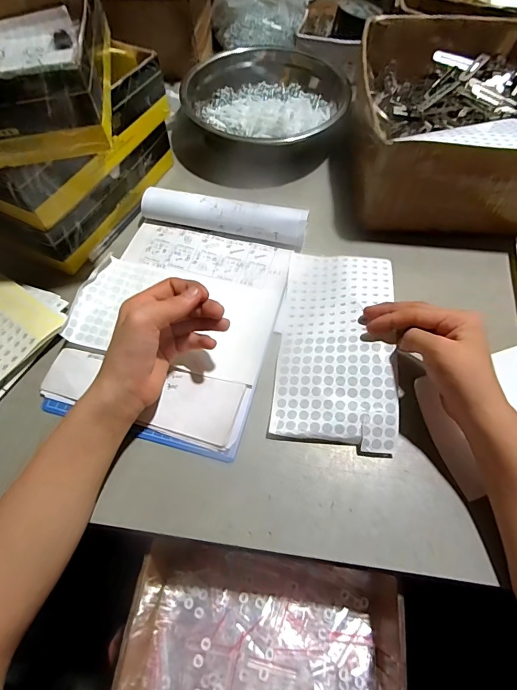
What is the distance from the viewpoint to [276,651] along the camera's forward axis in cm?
38.0

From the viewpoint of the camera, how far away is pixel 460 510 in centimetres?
35.6

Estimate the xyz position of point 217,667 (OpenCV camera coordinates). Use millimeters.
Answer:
(-39, 312, 377)

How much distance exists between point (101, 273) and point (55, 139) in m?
0.153

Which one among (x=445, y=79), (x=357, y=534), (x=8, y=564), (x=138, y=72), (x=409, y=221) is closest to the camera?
(x=8, y=564)

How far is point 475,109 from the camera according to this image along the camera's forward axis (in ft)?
1.755

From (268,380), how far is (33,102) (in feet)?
1.060

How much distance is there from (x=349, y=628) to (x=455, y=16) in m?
0.798

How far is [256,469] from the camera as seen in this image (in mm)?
378

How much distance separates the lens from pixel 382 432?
0.375m

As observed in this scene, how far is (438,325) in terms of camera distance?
0.358 meters

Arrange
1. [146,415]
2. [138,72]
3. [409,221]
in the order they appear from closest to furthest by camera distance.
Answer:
1. [146,415]
2. [138,72]
3. [409,221]

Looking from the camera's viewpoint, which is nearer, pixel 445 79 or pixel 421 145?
pixel 421 145

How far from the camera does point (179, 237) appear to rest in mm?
507

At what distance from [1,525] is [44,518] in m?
0.030

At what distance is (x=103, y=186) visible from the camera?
1.555 ft

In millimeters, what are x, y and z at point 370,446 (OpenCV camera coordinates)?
(108, 97, 376)

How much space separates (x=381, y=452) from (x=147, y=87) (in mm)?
496

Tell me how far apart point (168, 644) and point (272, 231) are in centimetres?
46.7

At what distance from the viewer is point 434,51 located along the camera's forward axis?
0.591 m

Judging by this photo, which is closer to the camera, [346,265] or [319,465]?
[319,465]

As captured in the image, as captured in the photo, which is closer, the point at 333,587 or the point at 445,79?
the point at 333,587

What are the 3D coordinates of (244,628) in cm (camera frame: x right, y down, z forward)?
(-1.4, 28.3, 38.9)
